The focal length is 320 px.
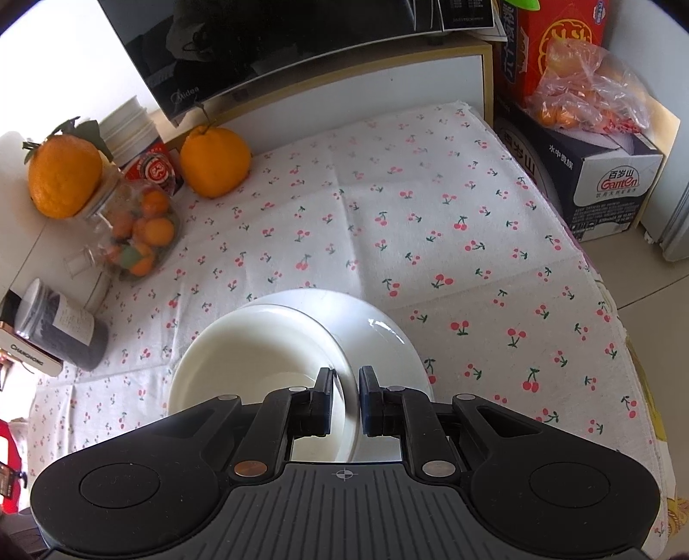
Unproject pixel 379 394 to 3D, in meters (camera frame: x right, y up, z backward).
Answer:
(0.011, -0.031, -0.099)

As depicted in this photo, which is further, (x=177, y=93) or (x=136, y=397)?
(x=177, y=93)

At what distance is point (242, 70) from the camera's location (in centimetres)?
30.6

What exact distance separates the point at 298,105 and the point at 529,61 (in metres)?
0.440

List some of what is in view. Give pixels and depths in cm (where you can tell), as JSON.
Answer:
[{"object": "plate", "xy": [383, 332], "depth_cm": 17.3}, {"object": "plastic bag", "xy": [590, 91]}, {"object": "bowl", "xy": [259, 349], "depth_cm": 16.8}]

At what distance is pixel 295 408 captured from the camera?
0.092 metres

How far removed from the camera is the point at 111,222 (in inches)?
11.98

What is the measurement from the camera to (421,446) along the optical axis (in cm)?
6.3

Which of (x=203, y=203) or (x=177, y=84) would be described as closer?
(x=177, y=84)

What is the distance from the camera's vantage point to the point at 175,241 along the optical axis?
374mm

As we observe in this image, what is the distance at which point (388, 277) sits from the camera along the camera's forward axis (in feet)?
0.891

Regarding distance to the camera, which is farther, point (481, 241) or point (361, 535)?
point (481, 241)

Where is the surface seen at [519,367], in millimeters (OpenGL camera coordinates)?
(125, -50, -203)

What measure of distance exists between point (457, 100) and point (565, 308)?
1.233ft

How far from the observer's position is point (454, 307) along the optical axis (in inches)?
9.47

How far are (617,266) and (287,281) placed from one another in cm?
68.5

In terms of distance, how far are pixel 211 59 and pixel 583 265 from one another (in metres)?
0.451

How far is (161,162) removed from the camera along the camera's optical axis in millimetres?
375
